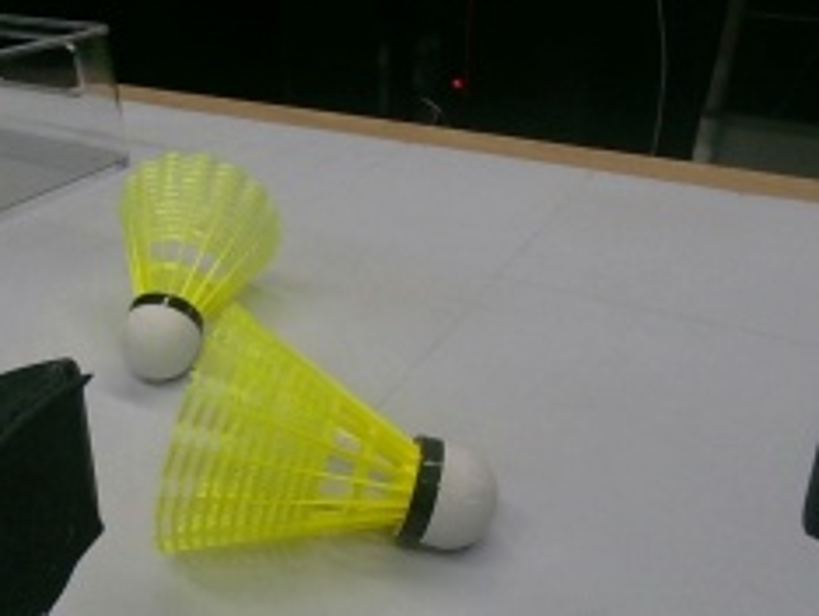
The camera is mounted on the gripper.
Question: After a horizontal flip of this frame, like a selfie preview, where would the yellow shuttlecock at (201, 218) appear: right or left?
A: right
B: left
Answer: A: right

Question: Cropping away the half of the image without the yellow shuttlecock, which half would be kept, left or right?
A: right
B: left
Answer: B: left

